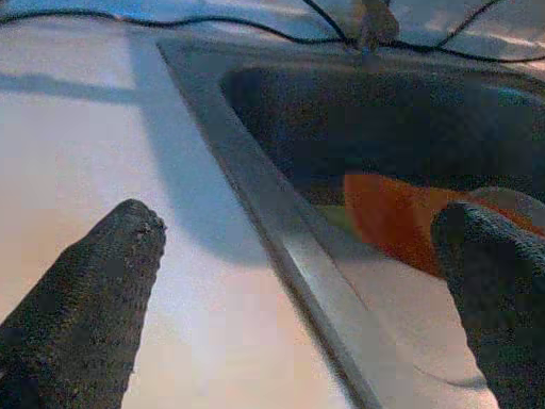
Query: Out of the spot at (122, 148) and the spot at (211, 360), which one is the farther away?
(A) the spot at (211, 360)
(B) the spot at (122, 148)
Result: (B) the spot at (122, 148)
Query: the depth at the spot at (506, 78)?
(A) 59.0 cm
(B) 123.4 cm
Result: (A) 59.0 cm
Query: What is the depth value of the spot at (40, 29)?
(A) 37.4 cm
(B) 19.5 cm
Result: (A) 37.4 cm
Query: Report the depth value at the spot at (25, 327).
(A) 8.6 cm
(B) 12.4 cm
(C) 6.0 cm
Result: (C) 6.0 cm
Query: Compare the depth of the spot at (134, 79) and the spot at (168, 33). Which is farther?
(A) the spot at (134, 79)
(B) the spot at (168, 33)
Result: (B) the spot at (168, 33)
Query: How far is the spot at (506, 78) located from the spot at (40, 29)?
(A) 57.0 cm
(B) 29.0 cm
(C) 112.0 cm
Result: (A) 57.0 cm
